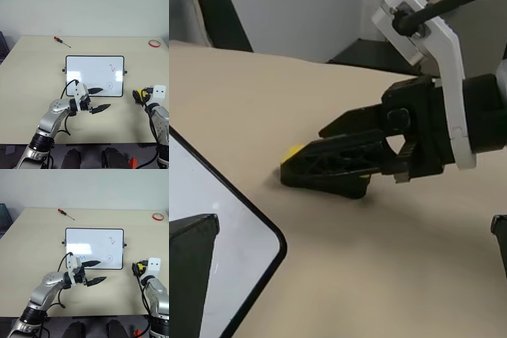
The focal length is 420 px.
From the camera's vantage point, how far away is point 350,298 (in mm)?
220

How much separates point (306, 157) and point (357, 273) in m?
0.09

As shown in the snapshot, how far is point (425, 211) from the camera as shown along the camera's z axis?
0.983 ft

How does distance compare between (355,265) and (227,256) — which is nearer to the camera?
(227,256)

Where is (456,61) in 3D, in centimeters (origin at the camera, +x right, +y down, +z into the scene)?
(6.3, -5.7, 23.1)

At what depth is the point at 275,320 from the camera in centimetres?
20.1

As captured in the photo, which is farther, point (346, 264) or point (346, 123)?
point (346, 123)

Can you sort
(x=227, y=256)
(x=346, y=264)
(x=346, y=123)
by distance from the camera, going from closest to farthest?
(x=227, y=256)
(x=346, y=264)
(x=346, y=123)

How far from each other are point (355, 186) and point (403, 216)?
0.04 metres

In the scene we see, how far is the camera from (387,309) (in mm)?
217

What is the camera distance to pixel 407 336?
0.666 feet

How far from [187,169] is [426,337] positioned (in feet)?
0.49

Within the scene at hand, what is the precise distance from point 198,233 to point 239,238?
0.13m

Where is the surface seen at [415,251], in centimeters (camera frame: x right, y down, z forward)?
(4.8, 5.2, 26.1)

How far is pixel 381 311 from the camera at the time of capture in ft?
0.70

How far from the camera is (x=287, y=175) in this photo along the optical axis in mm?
308

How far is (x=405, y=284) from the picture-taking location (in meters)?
0.23

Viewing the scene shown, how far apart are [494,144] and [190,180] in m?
0.17

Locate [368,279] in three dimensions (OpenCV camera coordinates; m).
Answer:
(0.017, 0.063, 0.234)

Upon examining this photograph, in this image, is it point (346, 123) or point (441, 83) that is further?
point (346, 123)

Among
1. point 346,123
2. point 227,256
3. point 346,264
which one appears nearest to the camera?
point 227,256

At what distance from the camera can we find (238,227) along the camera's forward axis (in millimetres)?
218

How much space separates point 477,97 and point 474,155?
3.5 cm
